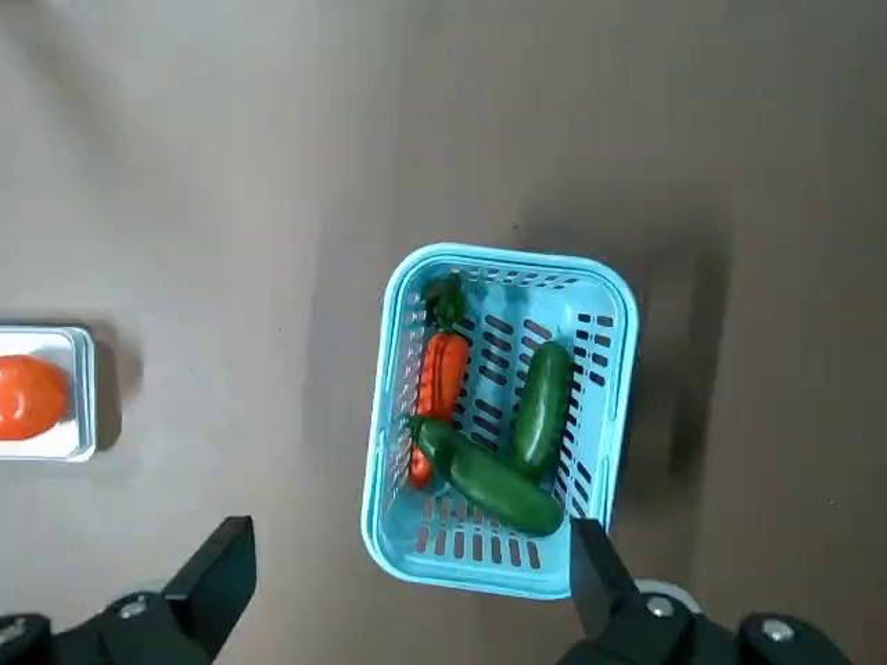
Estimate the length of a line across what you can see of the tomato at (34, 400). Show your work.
True span ≈ 7.8 cm
Edge pixels: (34, 358), (34, 437)
Span in pixels = 437 - 358 = 79 px
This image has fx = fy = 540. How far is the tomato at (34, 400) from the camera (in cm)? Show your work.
Distance from the camera = focal length × true span / span in pixels = 540 × 7.8 / 79 = 53.3 cm
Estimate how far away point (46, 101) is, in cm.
58.3
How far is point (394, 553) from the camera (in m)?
0.445
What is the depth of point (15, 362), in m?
0.516
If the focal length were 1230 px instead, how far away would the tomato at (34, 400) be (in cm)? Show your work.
Distance from the camera = focal length × true span / span in pixels = 1230 × 7.8 / 79 = 121.4 cm
